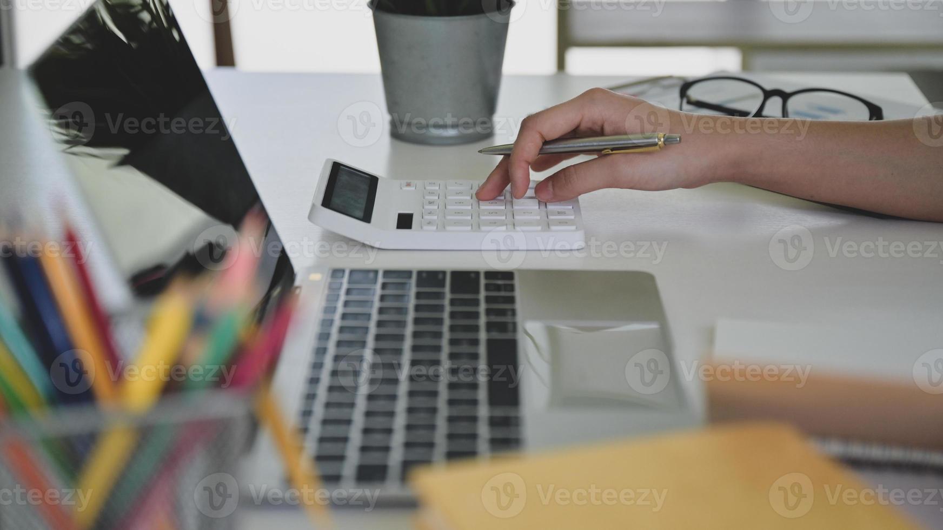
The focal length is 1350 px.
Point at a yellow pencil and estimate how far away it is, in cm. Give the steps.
Pixel: (138, 398)
Edge pixels: (79, 526), (187, 285)
Size in the image = √((187 - 79)² + (526 - 285)²) = 264 px
True size ≈ 11.1 cm
Depth = focal length × true size / size in the image = 1350 × 11.1 / 264 = 56.8 cm
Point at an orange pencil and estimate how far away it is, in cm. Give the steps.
Pixel: (79, 323)
Edge pixels: (49, 253), (111, 402)
Size in the image = √((111 - 49)² + (402 - 253)²) = 161 px
True size ≈ 6.9 cm
Depth = focal length × true size / size in the image = 1350 × 6.9 / 161 = 57.9 cm
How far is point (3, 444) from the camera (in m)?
0.54
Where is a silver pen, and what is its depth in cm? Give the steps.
Pixel: (597, 144)
Edge pixels: (480, 152), (680, 140)
Size in the image = √((680 - 480)² + (152 - 140)²) = 200 px
True size ≈ 13.4 cm
Depth = focal length × true size / size in the image = 1350 × 13.4 / 200 = 90.5 cm
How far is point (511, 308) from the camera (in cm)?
78.0
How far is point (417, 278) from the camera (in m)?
0.81
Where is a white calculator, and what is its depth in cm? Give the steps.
Pixel: (438, 214)
Edge pixels: (314, 201), (582, 229)
Size in the image = √((582 - 314)² + (229 - 201)²) = 269 px
True size ≈ 17.7 cm
Depth = focal length × true size / size in the image = 1350 × 17.7 / 269 = 88.8 cm
